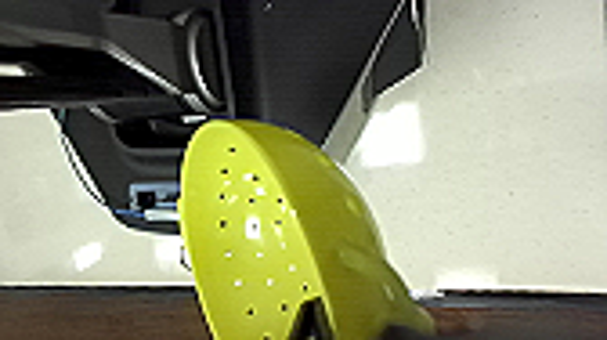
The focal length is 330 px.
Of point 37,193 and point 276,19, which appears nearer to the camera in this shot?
point 276,19

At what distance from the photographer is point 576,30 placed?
0.57 meters

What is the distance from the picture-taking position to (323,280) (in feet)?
0.41

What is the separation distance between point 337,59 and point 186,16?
0.18m

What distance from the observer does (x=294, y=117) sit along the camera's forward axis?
1.336 feet

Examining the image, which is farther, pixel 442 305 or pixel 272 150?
pixel 442 305

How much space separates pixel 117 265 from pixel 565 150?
1235mm

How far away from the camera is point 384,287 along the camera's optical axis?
14.0 cm

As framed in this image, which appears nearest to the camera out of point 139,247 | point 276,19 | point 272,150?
point 272,150

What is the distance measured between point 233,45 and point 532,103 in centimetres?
56.2

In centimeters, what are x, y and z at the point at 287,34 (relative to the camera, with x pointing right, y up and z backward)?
(-1.9, 16.6, -39.9)

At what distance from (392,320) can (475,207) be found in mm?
641

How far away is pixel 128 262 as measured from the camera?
1038mm

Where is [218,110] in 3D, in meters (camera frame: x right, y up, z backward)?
(-0.102, 0.073, -0.397)

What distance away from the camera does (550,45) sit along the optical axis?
0.59m

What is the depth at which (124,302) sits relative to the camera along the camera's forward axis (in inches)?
42.01

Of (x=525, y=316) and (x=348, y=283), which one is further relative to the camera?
(x=525, y=316)

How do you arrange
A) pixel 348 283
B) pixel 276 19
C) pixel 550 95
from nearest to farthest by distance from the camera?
pixel 348 283, pixel 276 19, pixel 550 95

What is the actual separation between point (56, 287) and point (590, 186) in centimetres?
158.9

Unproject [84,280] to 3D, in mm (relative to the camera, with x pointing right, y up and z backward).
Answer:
(-754, -383, -1128)

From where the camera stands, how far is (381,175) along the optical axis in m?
0.72

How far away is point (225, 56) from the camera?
39.3 cm

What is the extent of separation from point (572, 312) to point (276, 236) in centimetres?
77.5
